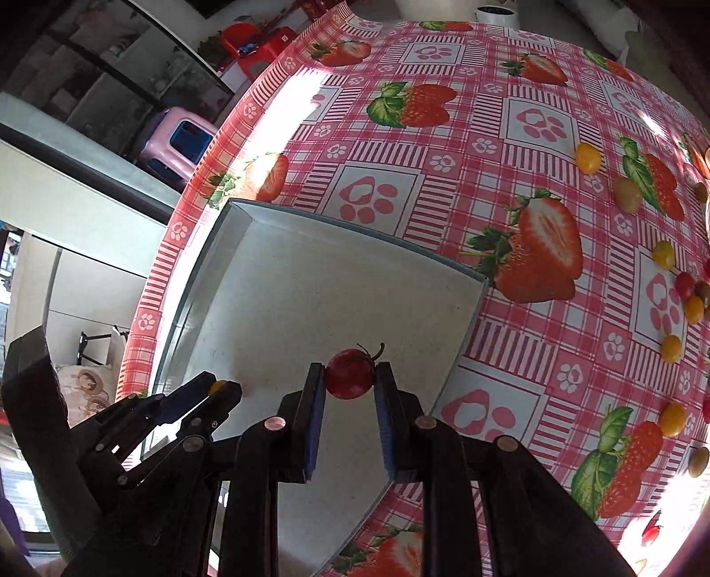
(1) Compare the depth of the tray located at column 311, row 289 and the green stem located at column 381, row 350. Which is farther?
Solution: The tray
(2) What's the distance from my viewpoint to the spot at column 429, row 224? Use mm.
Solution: 174 millimeters
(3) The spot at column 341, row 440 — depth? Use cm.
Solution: 16 centimeters
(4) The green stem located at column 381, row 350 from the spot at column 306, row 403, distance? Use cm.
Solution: 8 centimeters
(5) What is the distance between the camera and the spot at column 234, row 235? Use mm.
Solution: 220 millimeters
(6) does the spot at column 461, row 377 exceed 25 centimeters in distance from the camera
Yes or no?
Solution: No
